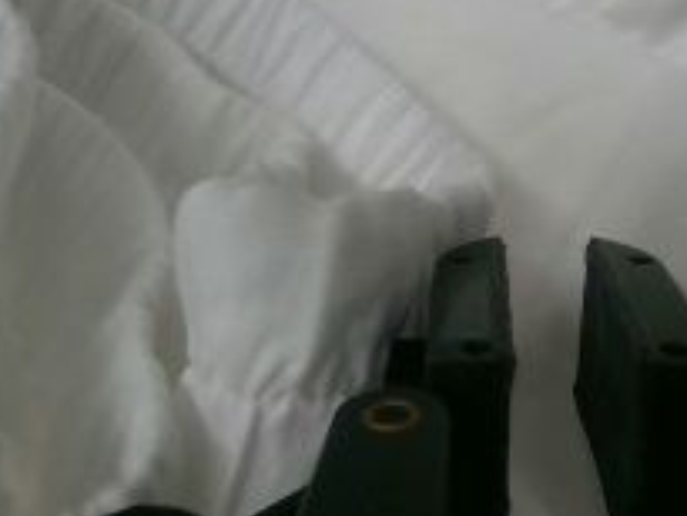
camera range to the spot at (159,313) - 0.174 m
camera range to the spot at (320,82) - 0.185 m
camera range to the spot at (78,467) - 0.147 m
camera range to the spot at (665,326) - 0.076 m
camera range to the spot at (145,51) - 0.209 m
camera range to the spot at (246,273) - 0.113 m
